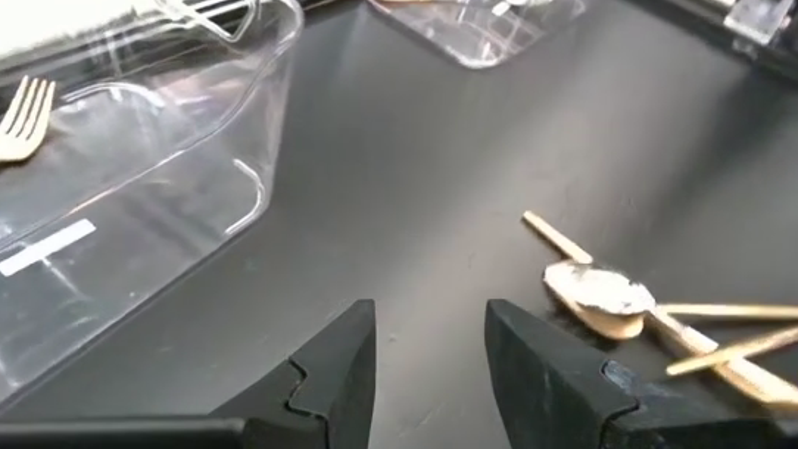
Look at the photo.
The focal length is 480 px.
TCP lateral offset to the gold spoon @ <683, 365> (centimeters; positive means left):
-15
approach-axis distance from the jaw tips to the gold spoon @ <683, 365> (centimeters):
12
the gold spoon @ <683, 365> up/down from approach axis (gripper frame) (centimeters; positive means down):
9
